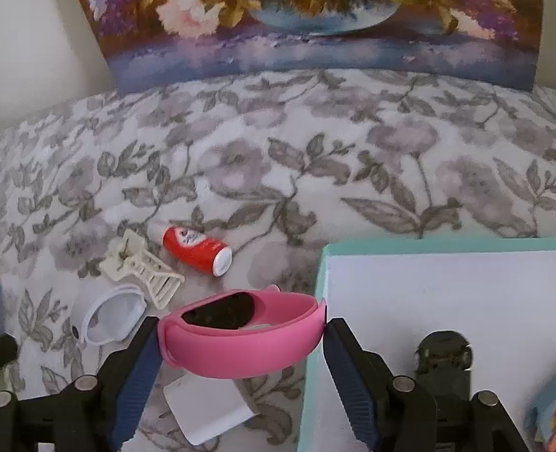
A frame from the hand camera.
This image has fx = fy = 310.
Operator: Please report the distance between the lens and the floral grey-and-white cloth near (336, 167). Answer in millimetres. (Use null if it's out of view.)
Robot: It's about 257 millimetres away.
